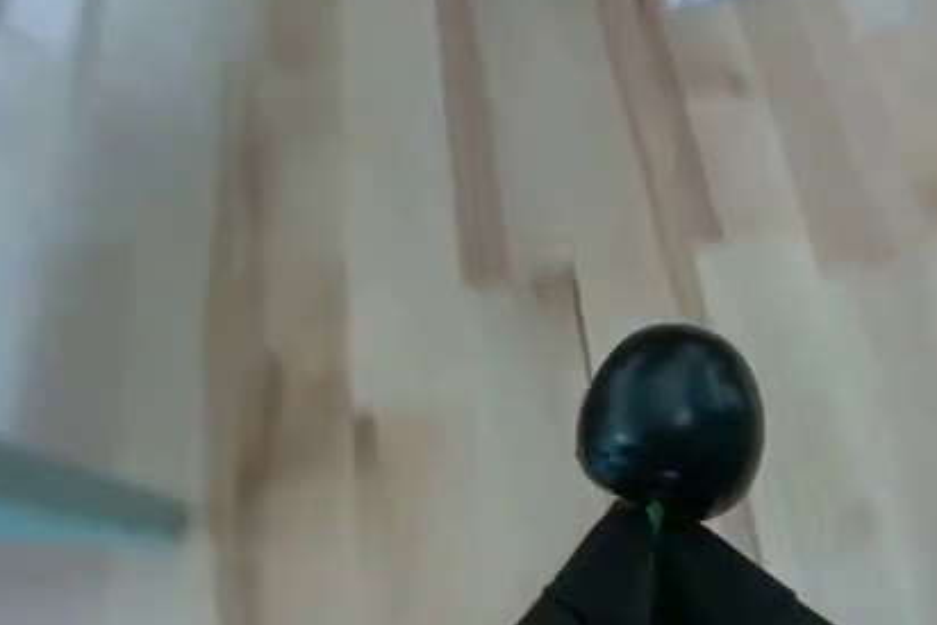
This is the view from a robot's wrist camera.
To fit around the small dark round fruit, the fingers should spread 1.0 in.
